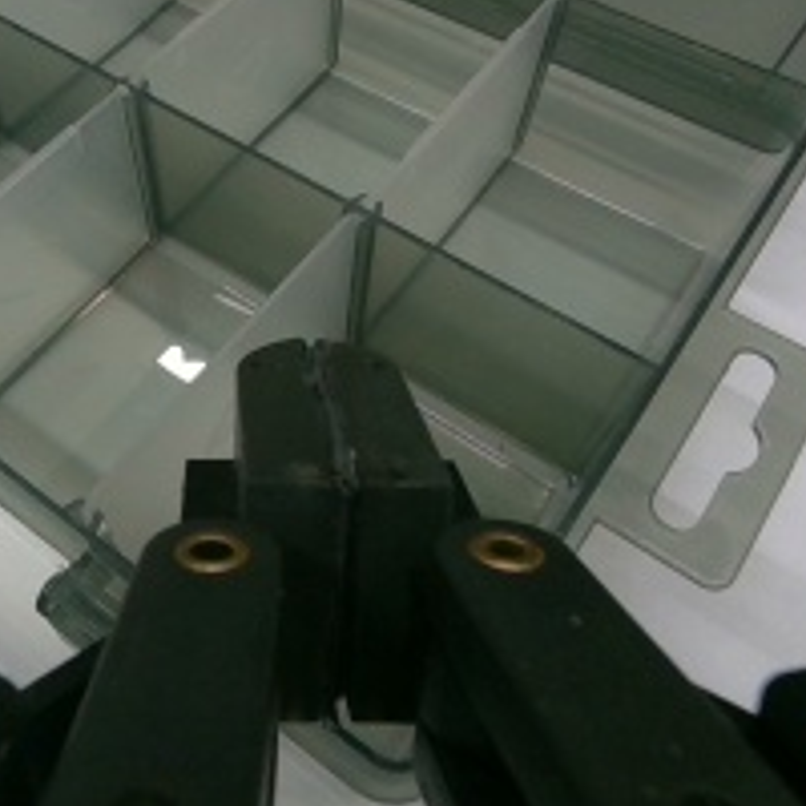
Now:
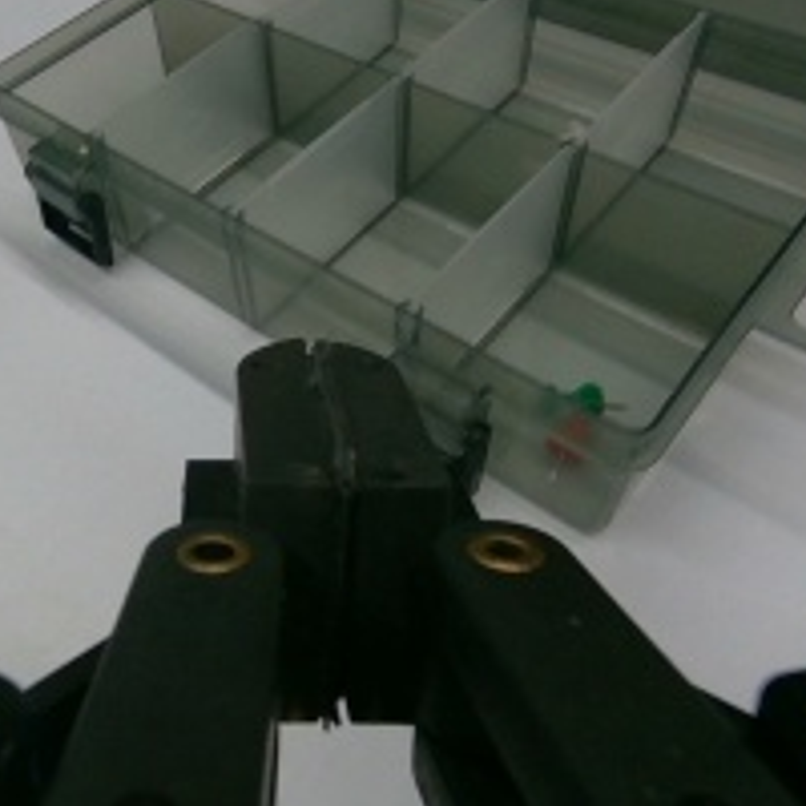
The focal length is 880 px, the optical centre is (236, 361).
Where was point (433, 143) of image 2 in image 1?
[188, 173]
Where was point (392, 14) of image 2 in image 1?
out of view
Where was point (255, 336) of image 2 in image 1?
out of view
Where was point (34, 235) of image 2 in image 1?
out of view
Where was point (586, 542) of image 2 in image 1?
[367, 796]
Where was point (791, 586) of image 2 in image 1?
out of view
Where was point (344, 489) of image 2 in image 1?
on the gripper
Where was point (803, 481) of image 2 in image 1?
hidden
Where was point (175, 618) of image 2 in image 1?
on the gripper
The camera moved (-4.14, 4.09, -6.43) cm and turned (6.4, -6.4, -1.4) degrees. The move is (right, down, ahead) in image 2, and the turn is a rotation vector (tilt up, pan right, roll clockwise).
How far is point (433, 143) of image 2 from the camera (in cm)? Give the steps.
Same point in image 1: (188, 173)
Lens distortion: small
With the camera's turn undone = (188, 173) rotated by (-6.4, 6.4, 1.4) degrees = (290, 274)
Shift in x = 290 - 433 = -143 px
Pixels from centre = 290 - 236 = 54 px
Depth = (focal length · move right - pixels from centre · move ahead) / shift = (880 · (-4.14) - 54 · (-6.43)) / (-143) = (-3643.2 - (-347.22)) / (-143) = -3295.98 / (-143) = 23.0 cm
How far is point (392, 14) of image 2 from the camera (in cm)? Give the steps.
Same point in image 1: out of view, so can't triangulate
Depth ≈ 28.7 cm
